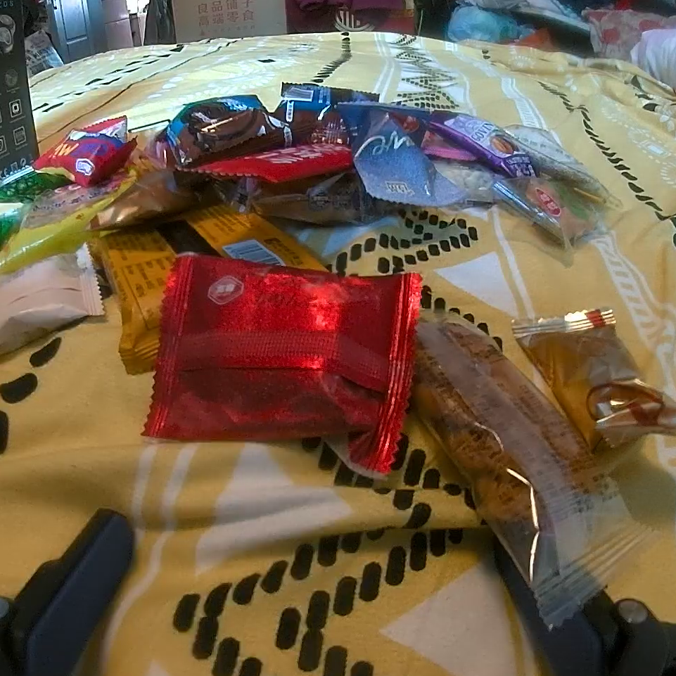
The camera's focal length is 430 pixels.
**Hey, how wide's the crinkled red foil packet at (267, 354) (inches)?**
2in

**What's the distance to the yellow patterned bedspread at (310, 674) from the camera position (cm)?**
8cm

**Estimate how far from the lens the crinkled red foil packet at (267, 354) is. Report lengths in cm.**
11cm

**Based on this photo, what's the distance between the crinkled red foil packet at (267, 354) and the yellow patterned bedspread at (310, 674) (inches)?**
3in

